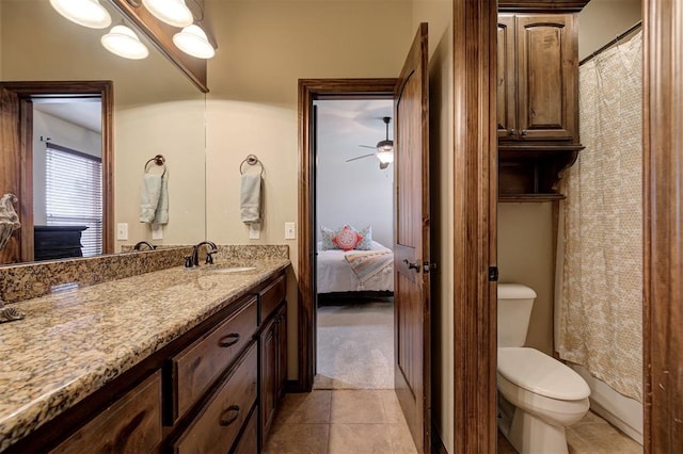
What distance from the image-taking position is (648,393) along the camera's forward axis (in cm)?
53

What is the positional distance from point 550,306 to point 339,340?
1.85 metres

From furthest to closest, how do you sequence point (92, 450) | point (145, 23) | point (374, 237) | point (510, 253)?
point (374, 237), point (510, 253), point (145, 23), point (92, 450)

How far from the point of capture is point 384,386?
211cm

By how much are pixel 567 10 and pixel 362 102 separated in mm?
2312

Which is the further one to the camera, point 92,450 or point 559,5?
point 559,5

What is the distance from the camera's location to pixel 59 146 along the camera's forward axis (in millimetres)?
1057

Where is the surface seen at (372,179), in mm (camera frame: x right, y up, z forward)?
(675, 1019, 6180)

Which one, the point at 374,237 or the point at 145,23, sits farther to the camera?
the point at 374,237

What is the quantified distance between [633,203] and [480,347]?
4.12 feet

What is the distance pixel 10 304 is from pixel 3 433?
833mm

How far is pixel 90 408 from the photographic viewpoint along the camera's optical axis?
0.47 m

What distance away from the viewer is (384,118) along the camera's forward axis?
169 inches

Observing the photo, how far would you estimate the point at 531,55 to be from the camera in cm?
174

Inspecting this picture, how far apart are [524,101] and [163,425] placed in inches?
88.4

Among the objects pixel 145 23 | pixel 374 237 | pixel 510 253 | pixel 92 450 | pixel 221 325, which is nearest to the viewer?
pixel 92 450

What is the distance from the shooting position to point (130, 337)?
0.59m

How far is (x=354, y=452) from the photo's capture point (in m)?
1.49

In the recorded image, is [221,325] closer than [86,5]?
Yes

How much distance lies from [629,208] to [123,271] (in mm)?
2630

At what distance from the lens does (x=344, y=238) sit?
5230 mm

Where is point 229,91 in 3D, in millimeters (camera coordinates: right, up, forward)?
(-813, 992, 2102)

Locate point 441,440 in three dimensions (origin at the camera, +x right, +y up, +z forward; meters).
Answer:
(0.50, -1.07, 1.45)
